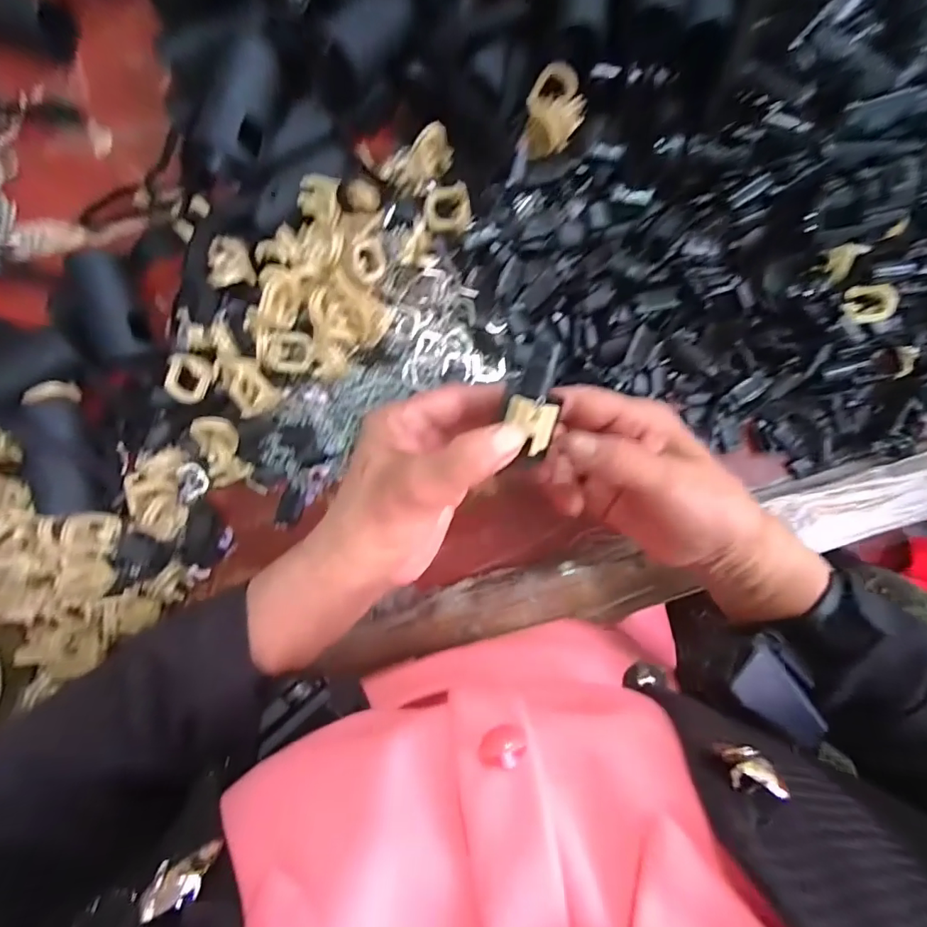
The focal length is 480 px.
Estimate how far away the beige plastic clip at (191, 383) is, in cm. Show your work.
Edges: (187, 353), (187, 404)
Real span: about 3.0 cm
Span in the image = 404 - 353 = 51 px
Depth = focal length * real span / span in the image = 480 * 3.0 / 51 = 28.2 cm
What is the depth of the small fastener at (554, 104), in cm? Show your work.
Edges: (556, 61), (545, 158)
Real span: about 5.6 cm
Span in the image = sqrt((556 - 545)^2 + (158 - 61)^2) = 98 px
Depth = focal length * real span / span in the image = 480 * 5.6 / 98 = 27.4 cm
